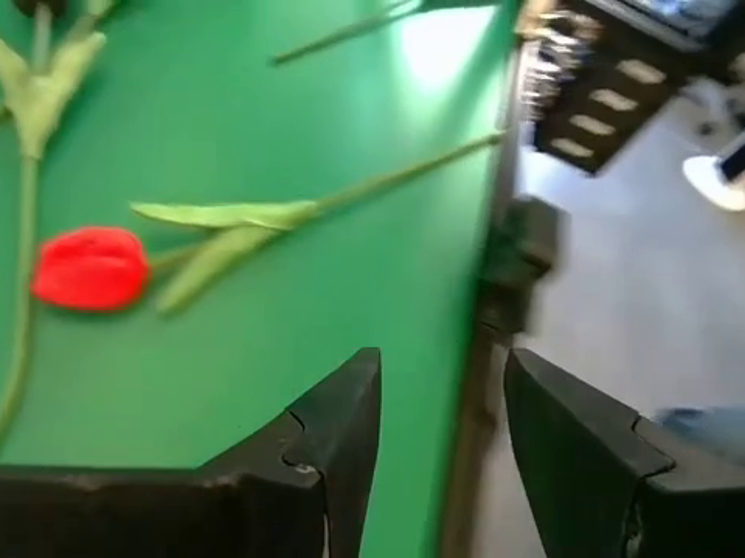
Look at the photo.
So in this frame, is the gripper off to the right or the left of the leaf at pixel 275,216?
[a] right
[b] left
a

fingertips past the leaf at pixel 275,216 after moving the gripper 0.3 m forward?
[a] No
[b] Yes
b

